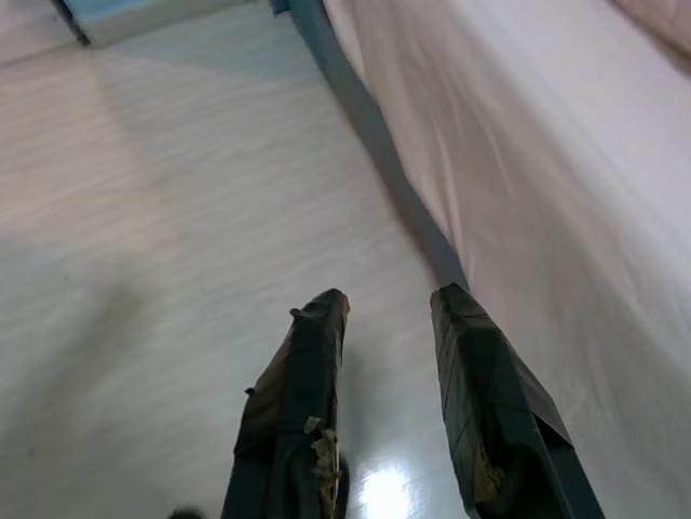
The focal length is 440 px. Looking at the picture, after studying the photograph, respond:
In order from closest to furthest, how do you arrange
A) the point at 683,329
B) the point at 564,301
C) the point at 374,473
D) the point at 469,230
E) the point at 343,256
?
the point at 683,329, the point at 564,301, the point at 469,230, the point at 374,473, the point at 343,256

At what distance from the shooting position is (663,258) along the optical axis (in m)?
0.267

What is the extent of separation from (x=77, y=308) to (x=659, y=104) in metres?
0.902

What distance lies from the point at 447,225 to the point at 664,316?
0.821ft

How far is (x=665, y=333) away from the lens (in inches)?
10.78

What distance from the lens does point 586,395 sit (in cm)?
35.9

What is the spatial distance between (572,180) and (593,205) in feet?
0.078

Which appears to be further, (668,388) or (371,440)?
(371,440)

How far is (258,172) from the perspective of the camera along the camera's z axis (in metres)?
0.868

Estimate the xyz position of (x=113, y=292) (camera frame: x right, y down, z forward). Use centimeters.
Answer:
(-42.5, 6.7, 80.4)

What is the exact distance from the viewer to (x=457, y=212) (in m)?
0.468

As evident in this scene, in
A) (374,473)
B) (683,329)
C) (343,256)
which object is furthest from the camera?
(343,256)

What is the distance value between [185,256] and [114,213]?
18.1 centimetres

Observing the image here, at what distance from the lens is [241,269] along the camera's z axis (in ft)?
2.593

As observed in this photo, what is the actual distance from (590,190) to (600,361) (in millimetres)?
132

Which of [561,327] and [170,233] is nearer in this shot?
[561,327]

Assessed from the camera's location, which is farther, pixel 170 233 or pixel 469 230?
pixel 170 233

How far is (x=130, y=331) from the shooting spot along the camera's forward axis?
791mm

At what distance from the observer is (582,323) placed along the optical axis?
338 millimetres

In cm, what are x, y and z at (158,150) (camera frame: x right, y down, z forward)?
(-38.6, -21.7, 90.5)

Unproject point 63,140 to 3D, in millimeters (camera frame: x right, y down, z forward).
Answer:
(-604, -248, 934)

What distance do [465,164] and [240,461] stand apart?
39.6 cm

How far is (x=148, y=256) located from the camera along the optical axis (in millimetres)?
818
